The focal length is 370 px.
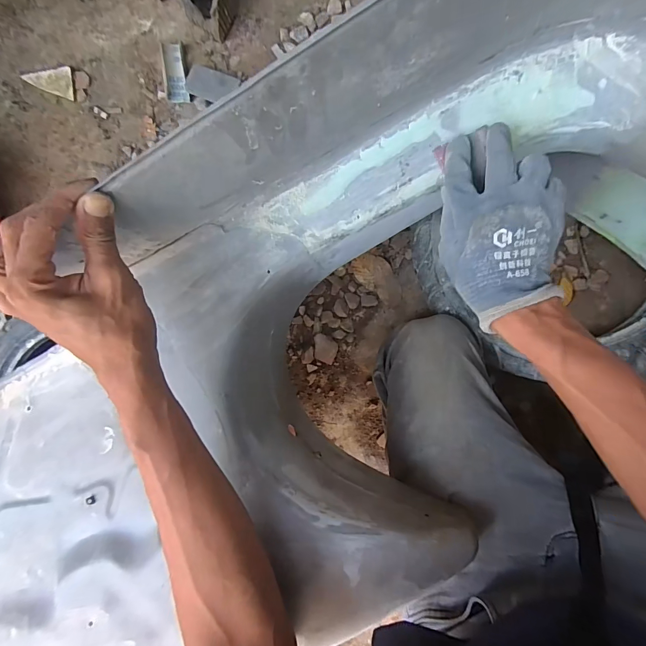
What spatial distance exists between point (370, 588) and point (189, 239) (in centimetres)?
39.0

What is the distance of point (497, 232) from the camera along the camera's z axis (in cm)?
31.5

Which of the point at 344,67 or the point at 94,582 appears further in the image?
the point at 94,582

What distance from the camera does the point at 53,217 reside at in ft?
0.81

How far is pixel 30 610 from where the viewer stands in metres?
0.40

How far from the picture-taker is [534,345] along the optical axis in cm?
32.4

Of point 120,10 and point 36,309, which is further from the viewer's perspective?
point 120,10

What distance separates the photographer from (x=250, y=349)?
0.42m

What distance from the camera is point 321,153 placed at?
350 mm

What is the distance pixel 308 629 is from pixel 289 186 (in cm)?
42.9

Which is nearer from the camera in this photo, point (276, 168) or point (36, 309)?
point (36, 309)

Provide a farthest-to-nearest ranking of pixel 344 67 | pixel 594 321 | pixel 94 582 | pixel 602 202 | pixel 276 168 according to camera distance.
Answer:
pixel 594 321
pixel 602 202
pixel 94 582
pixel 276 168
pixel 344 67

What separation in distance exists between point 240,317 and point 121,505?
0.24 meters

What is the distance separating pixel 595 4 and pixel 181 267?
1.461 ft

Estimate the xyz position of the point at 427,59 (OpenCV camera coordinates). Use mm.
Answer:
(83, -210, 293)

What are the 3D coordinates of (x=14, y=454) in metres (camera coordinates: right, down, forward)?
(-0.352, 0.149, 0.418)

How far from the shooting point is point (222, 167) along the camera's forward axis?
11.77 inches

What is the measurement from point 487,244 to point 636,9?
236 millimetres

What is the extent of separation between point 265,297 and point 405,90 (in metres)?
0.24

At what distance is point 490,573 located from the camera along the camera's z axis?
425 millimetres

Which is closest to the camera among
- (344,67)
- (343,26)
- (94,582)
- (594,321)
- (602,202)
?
(343,26)

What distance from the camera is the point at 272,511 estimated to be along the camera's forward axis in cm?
35.7

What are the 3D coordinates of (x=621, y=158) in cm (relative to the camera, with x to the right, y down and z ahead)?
(31.9, -17.6, 39.2)
